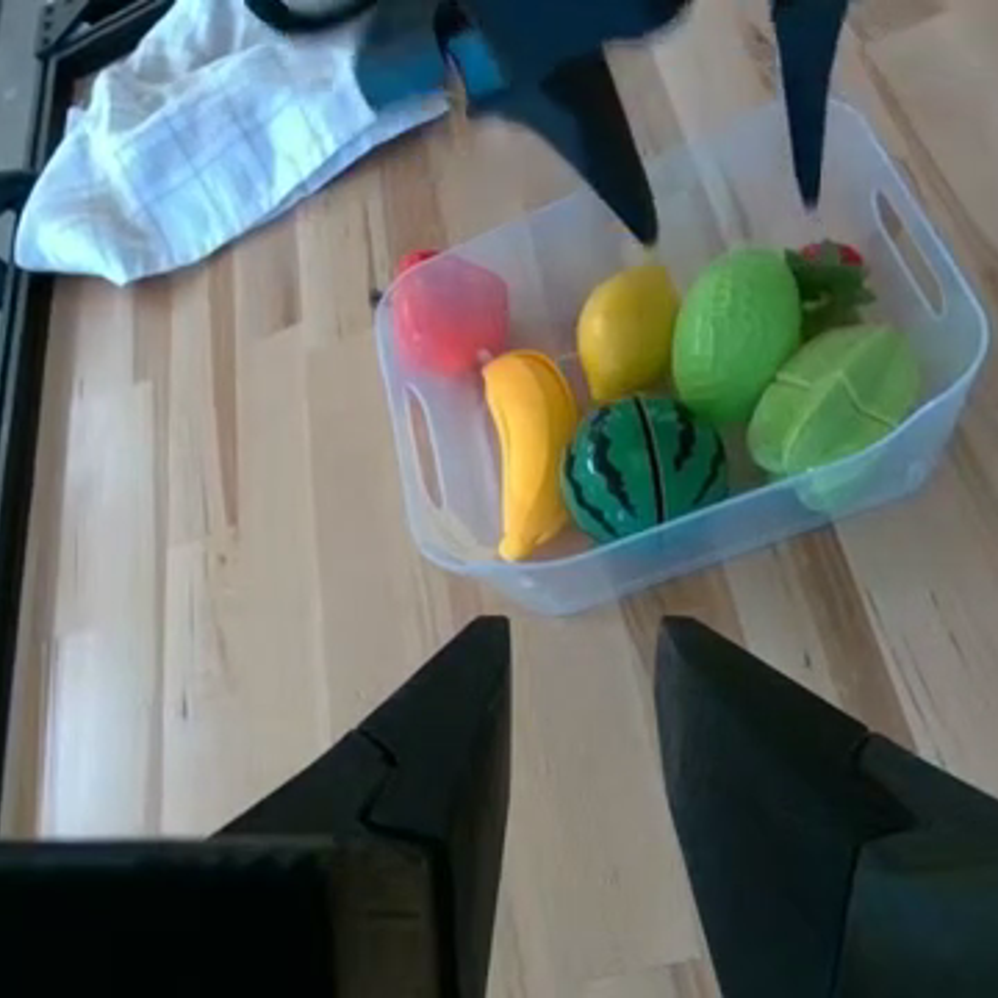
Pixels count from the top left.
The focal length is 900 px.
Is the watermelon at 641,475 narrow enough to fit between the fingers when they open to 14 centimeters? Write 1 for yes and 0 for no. 1
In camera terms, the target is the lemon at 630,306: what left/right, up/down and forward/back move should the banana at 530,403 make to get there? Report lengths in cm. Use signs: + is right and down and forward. [4.0, -3.9, 0.1]
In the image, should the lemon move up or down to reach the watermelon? down
